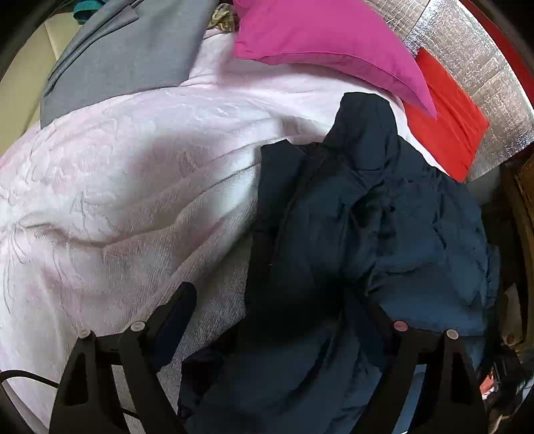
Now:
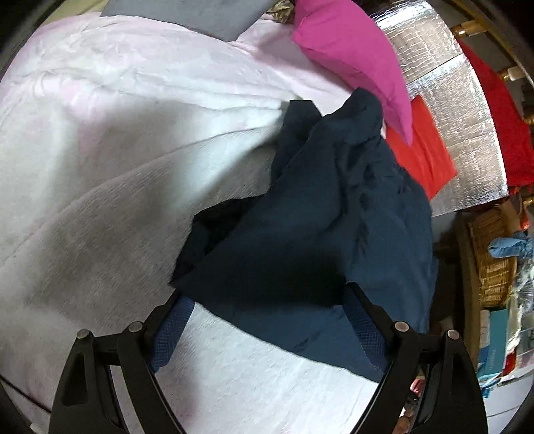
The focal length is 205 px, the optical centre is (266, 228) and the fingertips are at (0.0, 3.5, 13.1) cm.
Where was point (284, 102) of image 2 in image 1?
[257, 151]
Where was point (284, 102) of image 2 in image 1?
[256, 151]
